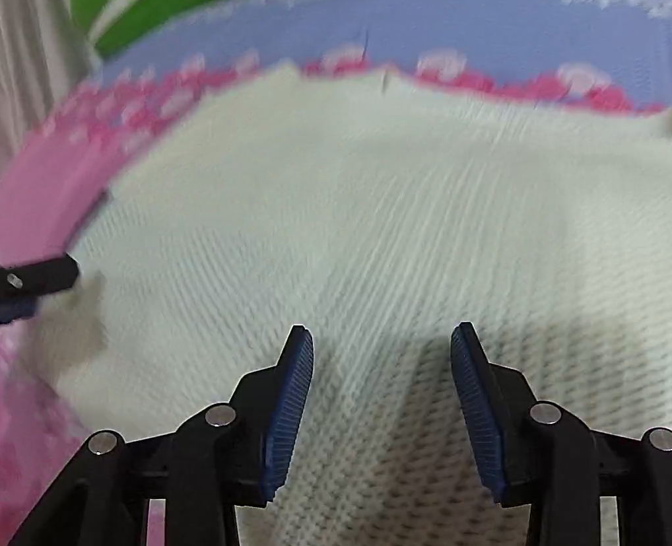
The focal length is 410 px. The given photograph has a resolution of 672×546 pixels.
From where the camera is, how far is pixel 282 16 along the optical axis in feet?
1.204

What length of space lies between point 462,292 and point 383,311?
2.8 centimetres

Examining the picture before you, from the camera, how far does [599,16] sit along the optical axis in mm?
219

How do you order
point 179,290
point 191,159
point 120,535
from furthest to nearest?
point 191,159 > point 179,290 > point 120,535

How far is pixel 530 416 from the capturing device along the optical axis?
2.87 inches

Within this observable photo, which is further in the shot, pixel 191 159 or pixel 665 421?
pixel 191 159

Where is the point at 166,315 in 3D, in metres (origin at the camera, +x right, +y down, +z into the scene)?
(-0.076, 0.020, 0.170)

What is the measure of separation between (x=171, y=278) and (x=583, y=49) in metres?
0.298

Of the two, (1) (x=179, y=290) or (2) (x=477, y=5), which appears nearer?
(1) (x=179, y=290)

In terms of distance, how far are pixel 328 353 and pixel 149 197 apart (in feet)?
0.496

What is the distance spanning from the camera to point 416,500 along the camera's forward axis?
0.326 feet

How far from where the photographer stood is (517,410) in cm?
7.8

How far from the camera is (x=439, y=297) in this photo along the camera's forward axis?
134 millimetres

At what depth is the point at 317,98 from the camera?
8.93 inches

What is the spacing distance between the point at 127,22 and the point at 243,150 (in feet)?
1.945

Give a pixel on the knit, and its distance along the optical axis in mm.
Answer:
[479,222], 146 mm

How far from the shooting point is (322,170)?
0.621ft

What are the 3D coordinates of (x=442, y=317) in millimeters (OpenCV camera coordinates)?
(35, 15, 130)
